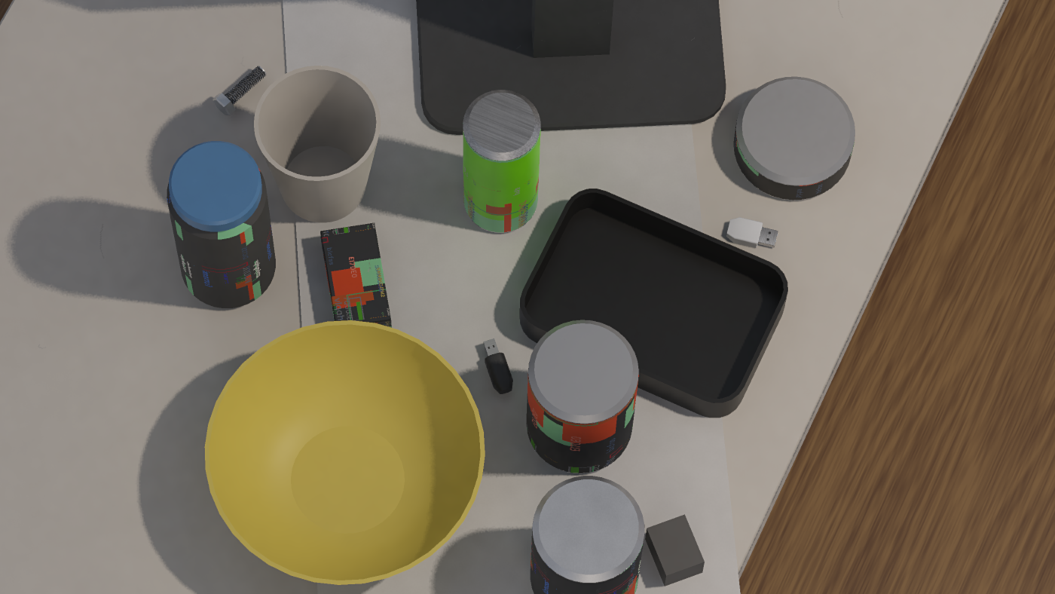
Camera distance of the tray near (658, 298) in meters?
2.58 metres
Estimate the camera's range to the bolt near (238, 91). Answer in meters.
2.62 metres
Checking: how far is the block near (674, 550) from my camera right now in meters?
2.48 metres
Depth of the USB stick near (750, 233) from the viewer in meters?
2.59 metres
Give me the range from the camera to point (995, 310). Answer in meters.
3.30 metres
